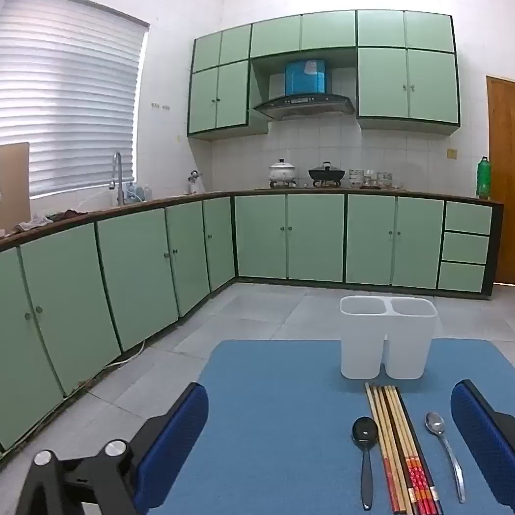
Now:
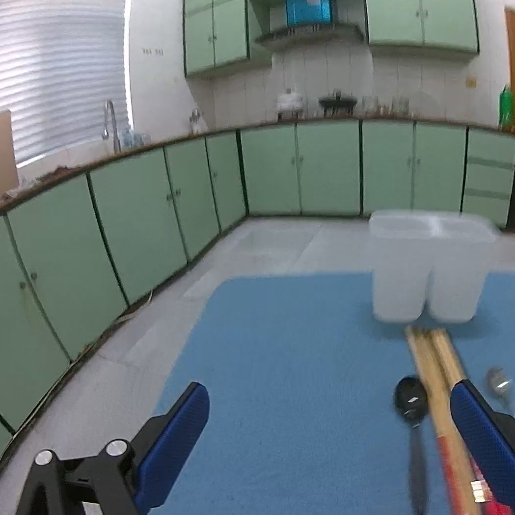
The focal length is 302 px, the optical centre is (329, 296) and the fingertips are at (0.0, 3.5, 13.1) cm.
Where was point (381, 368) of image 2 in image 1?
[344, 410]
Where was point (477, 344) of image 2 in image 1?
[420, 396]
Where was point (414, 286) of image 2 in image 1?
[372, 353]
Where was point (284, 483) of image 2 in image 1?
[266, 486]
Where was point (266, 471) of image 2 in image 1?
[253, 478]
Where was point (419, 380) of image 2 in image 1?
[372, 420]
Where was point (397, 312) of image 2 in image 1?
[358, 372]
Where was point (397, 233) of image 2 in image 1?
[359, 311]
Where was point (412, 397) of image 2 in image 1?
[364, 431]
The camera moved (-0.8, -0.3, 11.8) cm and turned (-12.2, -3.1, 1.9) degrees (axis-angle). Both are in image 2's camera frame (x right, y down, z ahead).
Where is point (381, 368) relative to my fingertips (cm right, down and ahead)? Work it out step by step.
Same point in image 1: (344, 410)
Lens distortion: too large to triangulate
Depth by eye: about 31.2 cm
Right of the camera: about 5.6 cm
Down from the camera: about 7.6 cm
Offset = (right, down, depth) - fingertips = (5.6, 7.6, 31.2) - (0.0, 3.5, 13.1) = (5.6, 4.1, 18.1) cm
Would the fingertips close on that exact spot? no
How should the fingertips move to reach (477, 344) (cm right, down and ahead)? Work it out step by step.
Same point in image 1: (420, 396)
Lens distortion: too large to triangulate
Depth by eye: about 33.0 cm
Right of the camera: about 17.9 cm
Down from the camera: about 5.8 cm
Offset = (right, down, depth) - fingertips = (17.9, 5.8, 33.0) - (0.0, 3.5, 13.1) = (17.9, 2.3, 19.9) cm
Would the fingertips close on that exact spot? no
